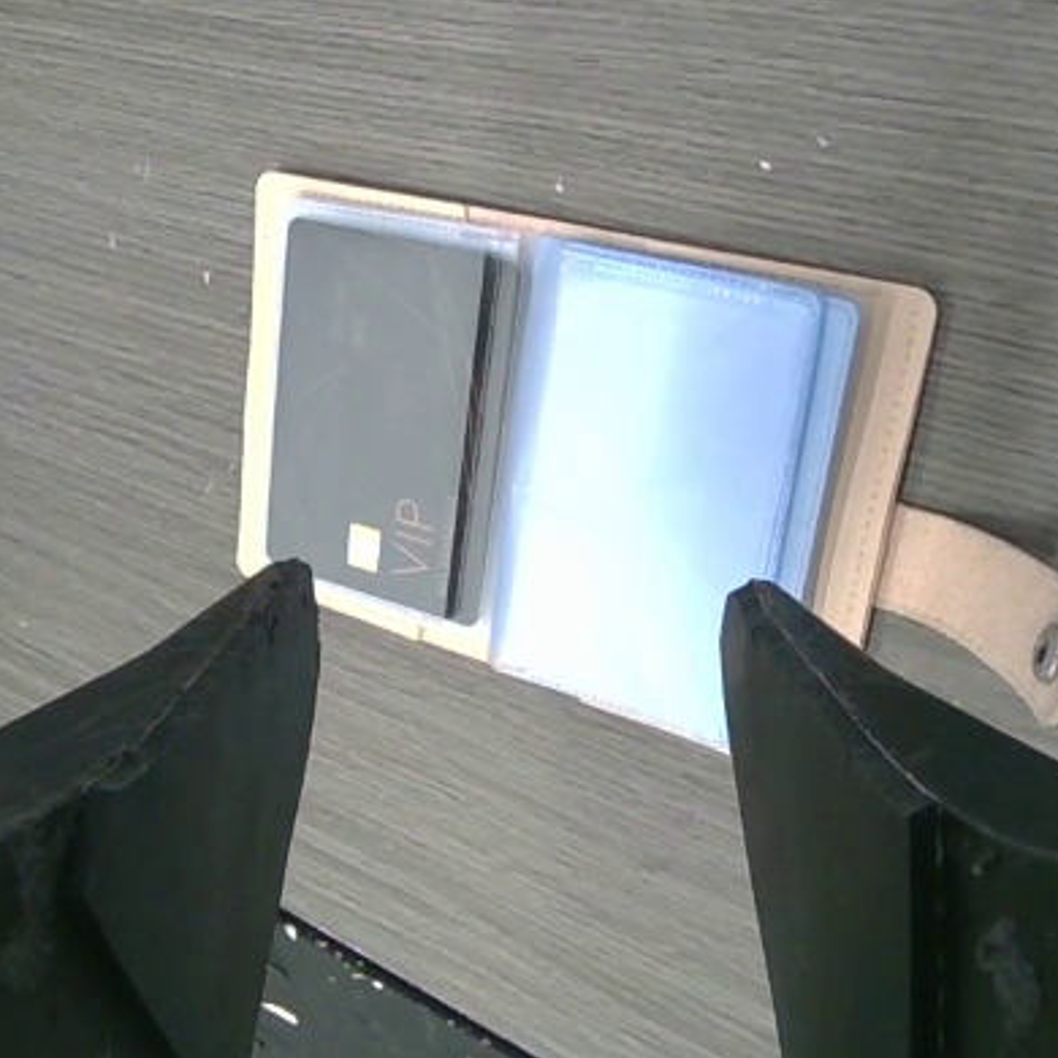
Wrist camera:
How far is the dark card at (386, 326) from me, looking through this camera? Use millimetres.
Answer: The camera is 267 mm from the dark card at (386, 326).
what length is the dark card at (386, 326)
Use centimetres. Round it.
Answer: 9 cm.
